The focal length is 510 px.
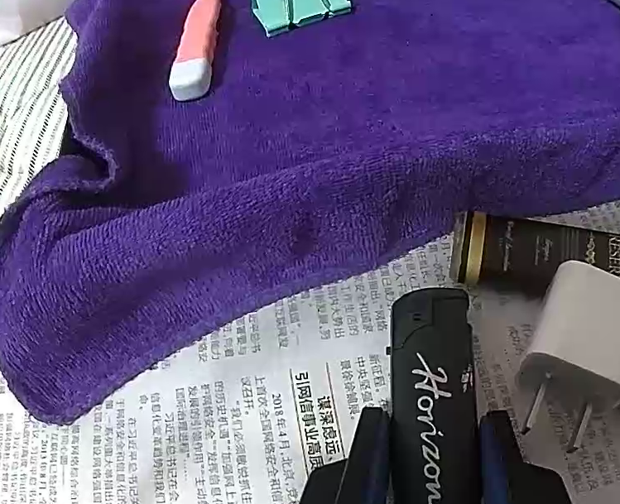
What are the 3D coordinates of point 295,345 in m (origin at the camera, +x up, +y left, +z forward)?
(-0.025, 0.004, 0.138)

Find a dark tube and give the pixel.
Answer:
(574, 248)

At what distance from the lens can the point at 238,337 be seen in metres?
0.142

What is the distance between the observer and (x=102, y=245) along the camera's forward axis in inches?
4.76

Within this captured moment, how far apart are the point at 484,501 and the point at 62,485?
0.379 feet

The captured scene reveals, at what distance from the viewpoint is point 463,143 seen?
0.122 m

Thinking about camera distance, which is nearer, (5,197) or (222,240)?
(222,240)

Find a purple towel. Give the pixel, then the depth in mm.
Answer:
[441, 119], 173 mm

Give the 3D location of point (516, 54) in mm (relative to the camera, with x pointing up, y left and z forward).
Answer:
(86, -82, 191)

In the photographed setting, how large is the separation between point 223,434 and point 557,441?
87 mm

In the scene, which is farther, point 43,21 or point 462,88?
point 43,21

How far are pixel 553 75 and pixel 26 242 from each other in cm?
19.5

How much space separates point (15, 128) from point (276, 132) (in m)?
0.152

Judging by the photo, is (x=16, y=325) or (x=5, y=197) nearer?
(x=16, y=325)

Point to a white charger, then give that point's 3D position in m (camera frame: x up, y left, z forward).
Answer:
[586,343], at (-0.020, -0.061, 0.101)

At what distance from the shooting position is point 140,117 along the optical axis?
190 mm

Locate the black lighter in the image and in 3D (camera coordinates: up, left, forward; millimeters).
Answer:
[437,442], at (-43, -27, 105)

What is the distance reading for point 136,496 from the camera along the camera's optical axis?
121 millimetres

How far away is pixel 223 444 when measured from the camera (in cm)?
12.6

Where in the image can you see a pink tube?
[194,53]

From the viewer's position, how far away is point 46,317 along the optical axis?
122mm

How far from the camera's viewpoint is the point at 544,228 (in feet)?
0.440
